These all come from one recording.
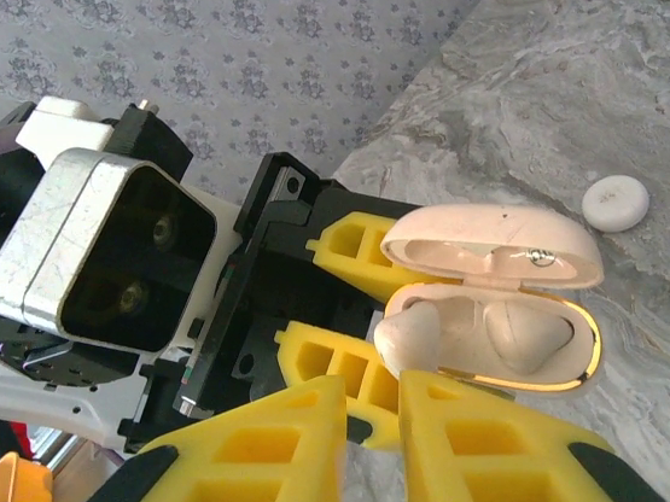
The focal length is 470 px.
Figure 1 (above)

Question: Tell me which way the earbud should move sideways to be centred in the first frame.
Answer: left

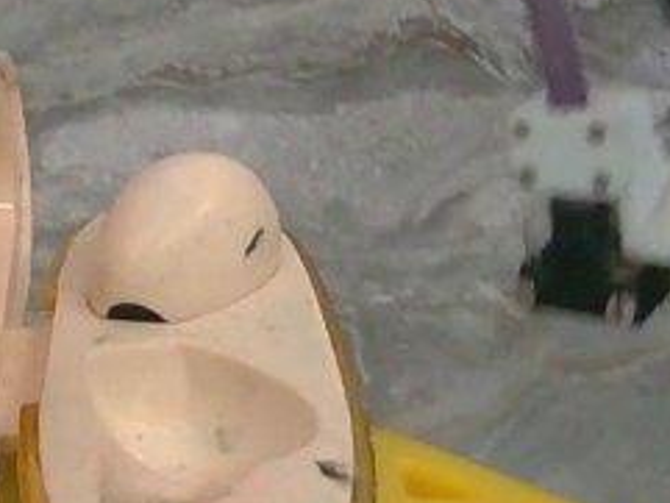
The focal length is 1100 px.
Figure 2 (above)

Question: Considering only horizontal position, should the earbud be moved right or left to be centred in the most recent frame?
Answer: right

